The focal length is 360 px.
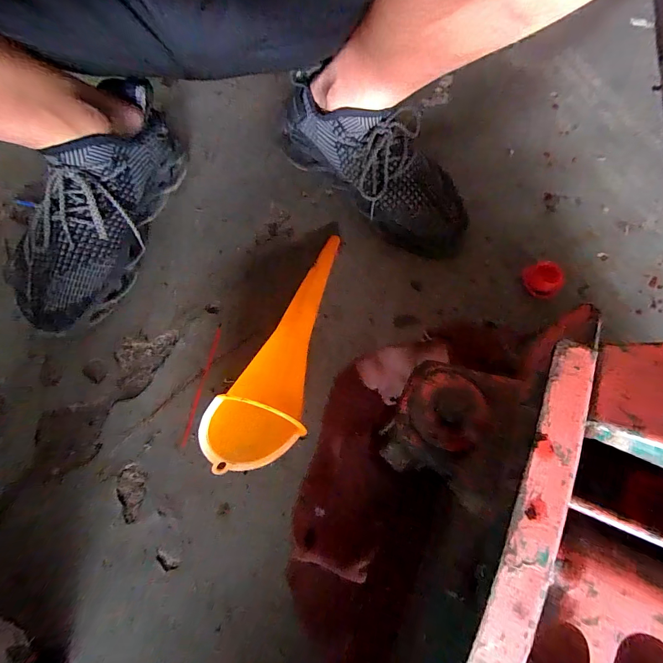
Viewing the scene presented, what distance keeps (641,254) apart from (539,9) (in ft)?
1.167

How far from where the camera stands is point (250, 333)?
379mm

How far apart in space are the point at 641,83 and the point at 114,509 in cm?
91.3

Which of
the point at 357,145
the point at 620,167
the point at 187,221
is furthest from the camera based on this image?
the point at 620,167

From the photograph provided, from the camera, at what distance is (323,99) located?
15.07 inches

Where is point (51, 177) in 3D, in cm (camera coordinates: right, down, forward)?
(-25.1, -13.8, 32.2)

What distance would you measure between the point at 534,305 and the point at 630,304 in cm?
11.5

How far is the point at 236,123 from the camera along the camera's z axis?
504mm

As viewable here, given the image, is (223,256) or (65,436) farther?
(223,256)

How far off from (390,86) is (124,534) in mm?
445

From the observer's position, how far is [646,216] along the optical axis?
45.7cm

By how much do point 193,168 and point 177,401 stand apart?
0.308m

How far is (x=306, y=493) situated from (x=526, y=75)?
709mm

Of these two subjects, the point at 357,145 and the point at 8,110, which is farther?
the point at 357,145

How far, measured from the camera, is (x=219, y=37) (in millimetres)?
280

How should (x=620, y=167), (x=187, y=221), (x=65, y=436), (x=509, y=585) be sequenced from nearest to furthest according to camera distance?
(x=509, y=585) → (x=65, y=436) → (x=187, y=221) → (x=620, y=167)

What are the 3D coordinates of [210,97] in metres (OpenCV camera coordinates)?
(-0.176, -0.342, 0.524)

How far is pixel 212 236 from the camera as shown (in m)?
0.429

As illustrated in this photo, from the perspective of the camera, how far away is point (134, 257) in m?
0.391

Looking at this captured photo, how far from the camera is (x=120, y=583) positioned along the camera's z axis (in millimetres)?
288

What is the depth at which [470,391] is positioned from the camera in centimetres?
26.5

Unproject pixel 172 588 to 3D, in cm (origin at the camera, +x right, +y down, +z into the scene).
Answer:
(-12.7, 20.5, 28.7)

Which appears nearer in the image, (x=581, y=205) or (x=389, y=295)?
(x=389, y=295)
